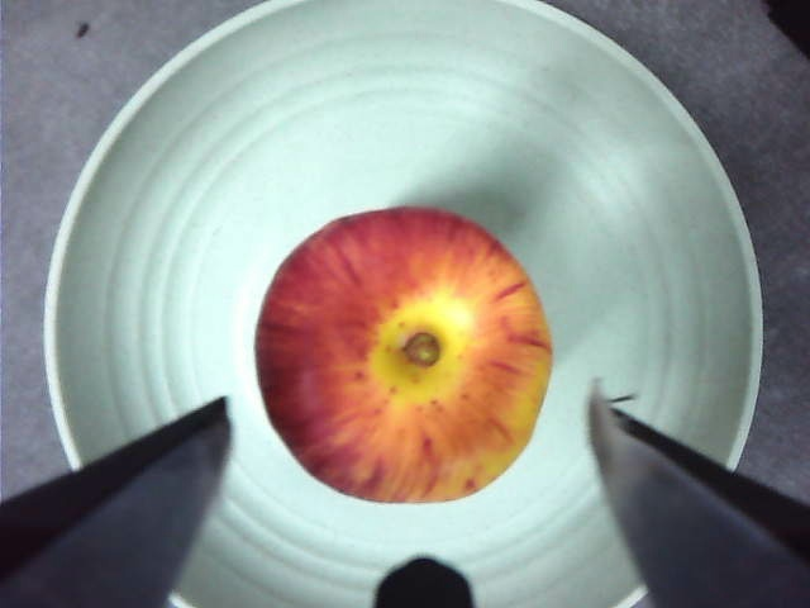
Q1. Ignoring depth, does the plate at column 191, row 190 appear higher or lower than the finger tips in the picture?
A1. In the picture, the plate at column 191, row 190 appears higher than the finger tips.

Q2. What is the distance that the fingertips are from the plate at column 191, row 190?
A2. Distance is 9.2 cm.

